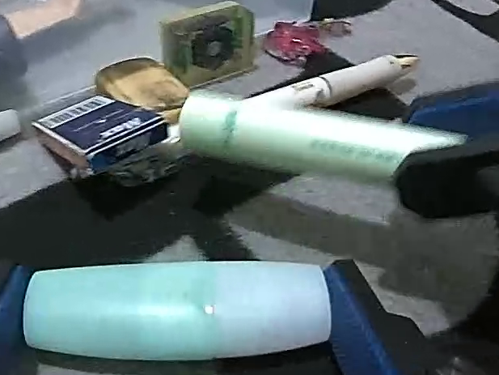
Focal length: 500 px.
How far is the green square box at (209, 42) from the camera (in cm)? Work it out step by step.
Real span ≈ 2.9 cm
Opposite edges: (199, 8), (220, 79)
Span in pixels = √((220 − 199)² + (79 − 8)²) = 74 px
Depth = focal length × real span ÷ span in pixels = 500 × 2.9 ÷ 74 = 19.6 cm
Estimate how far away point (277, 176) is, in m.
0.155
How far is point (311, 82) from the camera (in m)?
0.174
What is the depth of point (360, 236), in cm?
13.7
